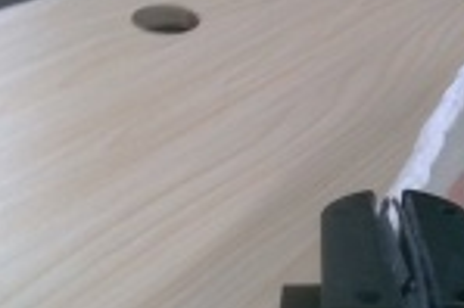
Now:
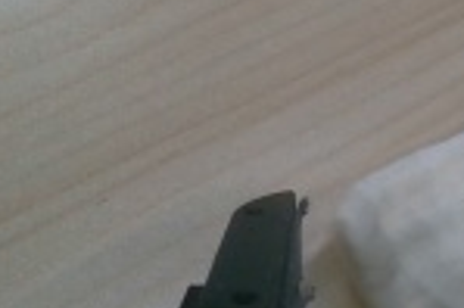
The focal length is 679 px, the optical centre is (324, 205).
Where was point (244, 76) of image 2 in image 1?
out of view
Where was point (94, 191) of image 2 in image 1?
out of view
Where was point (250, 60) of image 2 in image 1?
out of view
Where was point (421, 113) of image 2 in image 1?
out of view
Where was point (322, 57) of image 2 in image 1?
out of view
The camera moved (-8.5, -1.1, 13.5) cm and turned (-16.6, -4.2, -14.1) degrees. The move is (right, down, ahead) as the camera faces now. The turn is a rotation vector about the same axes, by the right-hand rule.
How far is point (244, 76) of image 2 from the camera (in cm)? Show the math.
In image 1: out of view, so can't triangulate
Depth: about 13.5 cm
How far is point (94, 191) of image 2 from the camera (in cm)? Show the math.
In image 1: out of view, so can't triangulate
Depth: about 11.5 cm
